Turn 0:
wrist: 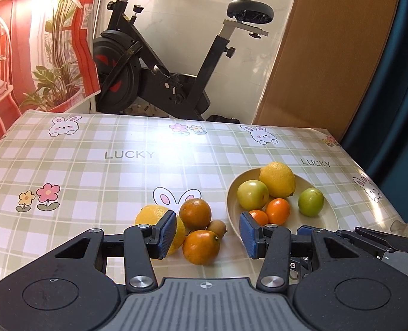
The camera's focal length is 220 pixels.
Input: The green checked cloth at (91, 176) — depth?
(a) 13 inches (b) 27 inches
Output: (a) 13 inches
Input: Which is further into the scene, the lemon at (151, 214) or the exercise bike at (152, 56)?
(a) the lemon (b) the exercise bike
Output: (b) the exercise bike
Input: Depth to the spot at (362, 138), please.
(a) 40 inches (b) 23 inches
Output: (b) 23 inches
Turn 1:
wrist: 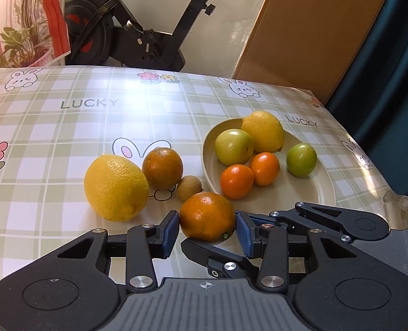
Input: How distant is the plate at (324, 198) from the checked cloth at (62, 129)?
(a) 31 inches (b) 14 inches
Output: (b) 14 inches
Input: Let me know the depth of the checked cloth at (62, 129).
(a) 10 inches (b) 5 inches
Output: (a) 10 inches
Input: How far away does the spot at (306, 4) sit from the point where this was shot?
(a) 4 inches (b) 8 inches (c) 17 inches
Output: (c) 17 inches
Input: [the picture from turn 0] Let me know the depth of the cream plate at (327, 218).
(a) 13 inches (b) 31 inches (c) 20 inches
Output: (a) 13 inches
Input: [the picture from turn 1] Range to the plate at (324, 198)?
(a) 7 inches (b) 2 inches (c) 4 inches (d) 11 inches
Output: (d) 11 inches
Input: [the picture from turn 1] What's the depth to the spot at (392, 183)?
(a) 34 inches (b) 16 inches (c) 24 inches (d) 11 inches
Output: (b) 16 inches
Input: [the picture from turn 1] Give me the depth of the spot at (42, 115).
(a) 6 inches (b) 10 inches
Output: (b) 10 inches
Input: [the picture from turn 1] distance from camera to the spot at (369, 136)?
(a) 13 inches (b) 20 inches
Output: (b) 20 inches
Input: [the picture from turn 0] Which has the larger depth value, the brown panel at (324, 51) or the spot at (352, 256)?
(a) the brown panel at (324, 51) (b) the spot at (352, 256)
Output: (a) the brown panel at (324, 51)
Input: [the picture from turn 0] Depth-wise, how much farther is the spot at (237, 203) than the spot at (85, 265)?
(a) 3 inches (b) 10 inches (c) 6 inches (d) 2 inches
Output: (b) 10 inches
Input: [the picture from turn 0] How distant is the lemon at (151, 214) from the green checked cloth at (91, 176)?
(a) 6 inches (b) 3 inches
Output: (a) 6 inches
